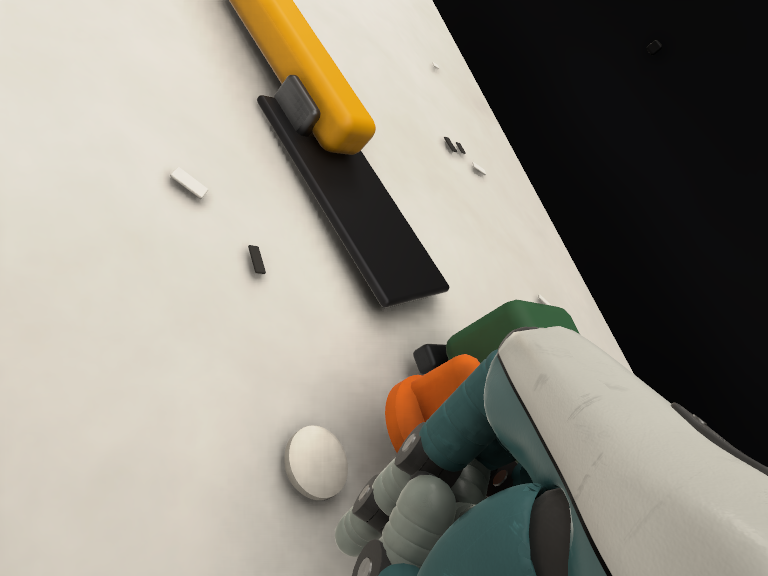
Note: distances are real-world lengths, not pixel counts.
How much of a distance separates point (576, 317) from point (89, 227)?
422 millimetres

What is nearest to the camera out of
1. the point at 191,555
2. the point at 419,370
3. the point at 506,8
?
the point at 191,555

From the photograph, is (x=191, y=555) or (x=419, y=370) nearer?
(x=191, y=555)

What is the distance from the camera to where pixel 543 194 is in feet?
3.045

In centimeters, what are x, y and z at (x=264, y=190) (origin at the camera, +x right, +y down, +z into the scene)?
(-6.3, -5.1, 27.9)

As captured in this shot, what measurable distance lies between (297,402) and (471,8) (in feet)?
3.541

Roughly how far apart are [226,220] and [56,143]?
7.2cm

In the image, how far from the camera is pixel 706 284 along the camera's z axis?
2.437ft

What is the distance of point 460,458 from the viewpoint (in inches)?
5.89

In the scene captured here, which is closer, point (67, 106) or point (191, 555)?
point (191, 555)

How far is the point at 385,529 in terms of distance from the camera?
145 mm

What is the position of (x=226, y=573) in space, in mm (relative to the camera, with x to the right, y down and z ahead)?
(-49, 90, 167)

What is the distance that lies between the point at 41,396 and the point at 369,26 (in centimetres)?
47.6

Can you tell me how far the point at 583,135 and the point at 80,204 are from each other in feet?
2.795

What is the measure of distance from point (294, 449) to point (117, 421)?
0.062 m

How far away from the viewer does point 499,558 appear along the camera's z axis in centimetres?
8.9

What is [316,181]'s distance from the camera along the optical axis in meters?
0.299

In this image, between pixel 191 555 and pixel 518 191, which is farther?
pixel 518 191

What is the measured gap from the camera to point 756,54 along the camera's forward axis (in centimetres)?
73.1

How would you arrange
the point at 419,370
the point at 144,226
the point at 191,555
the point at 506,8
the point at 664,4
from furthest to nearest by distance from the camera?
1. the point at 506,8
2. the point at 664,4
3. the point at 419,370
4. the point at 144,226
5. the point at 191,555

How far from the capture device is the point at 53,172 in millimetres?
199

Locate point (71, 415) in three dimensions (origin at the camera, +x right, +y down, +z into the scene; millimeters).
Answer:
(-94, 38, 160)

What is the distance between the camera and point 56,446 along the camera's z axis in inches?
6.03
